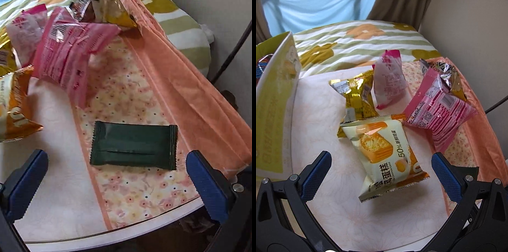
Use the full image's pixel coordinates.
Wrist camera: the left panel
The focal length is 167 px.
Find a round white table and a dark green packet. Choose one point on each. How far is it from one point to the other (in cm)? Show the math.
Round white table: pixel (61, 191), depth ≈ 16.1 cm
Dark green packet: pixel (134, 146), depth ≈ 17.6 cm
Gap in the image plane ≈ 9.6 cm
Depth gap = 17.6 − 16.1 = 1.5 cm
Distance = √(gap in the image plane² + depth gap²) = √(9.6² + 1.5²) = 9.7 cm
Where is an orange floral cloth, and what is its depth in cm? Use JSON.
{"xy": [183, 93], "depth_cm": 15.0}
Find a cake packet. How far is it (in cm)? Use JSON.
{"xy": [7, 107], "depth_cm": 16.7}
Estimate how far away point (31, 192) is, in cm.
8.0
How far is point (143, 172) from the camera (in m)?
0.16
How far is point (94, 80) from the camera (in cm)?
23.3
